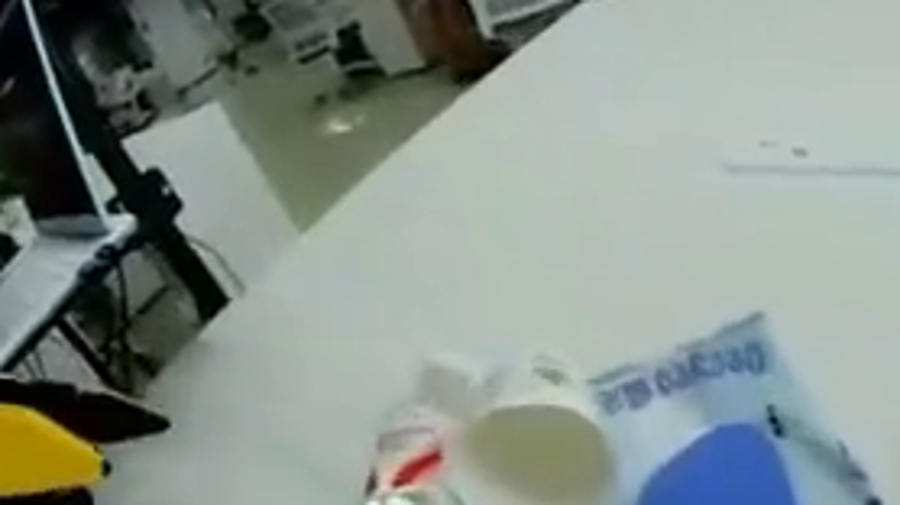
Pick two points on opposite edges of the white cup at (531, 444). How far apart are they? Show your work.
Real size ≈ 6.6 cm
Edge pixels: (481, 411), (603, 492)
Size in the image = √((603 - 481)² + (492 - 411)²) = 146 px
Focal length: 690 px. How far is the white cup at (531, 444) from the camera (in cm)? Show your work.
Depth = focal length × real size / size in the image = 690 × 6.6 / 146 = 31.2 cm
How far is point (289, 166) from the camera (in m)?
3.658
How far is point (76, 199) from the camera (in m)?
0.542
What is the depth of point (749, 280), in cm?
40.4
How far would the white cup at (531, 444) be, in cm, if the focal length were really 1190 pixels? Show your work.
Depth = focal length × real size / size in the image = 1190 × 6.6 / 146 = 53.8 cm
